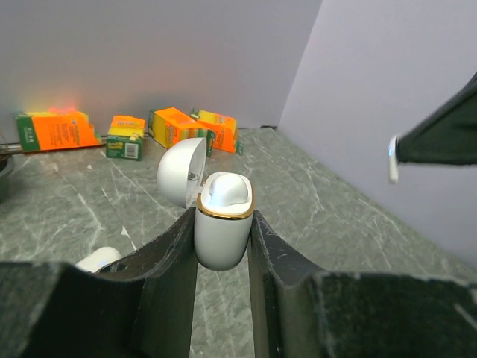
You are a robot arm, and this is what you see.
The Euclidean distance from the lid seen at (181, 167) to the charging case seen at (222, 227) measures 3.6 centimeters.
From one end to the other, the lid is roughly 3.0 centimeters.
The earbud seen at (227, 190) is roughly 1.5 centimeters across.
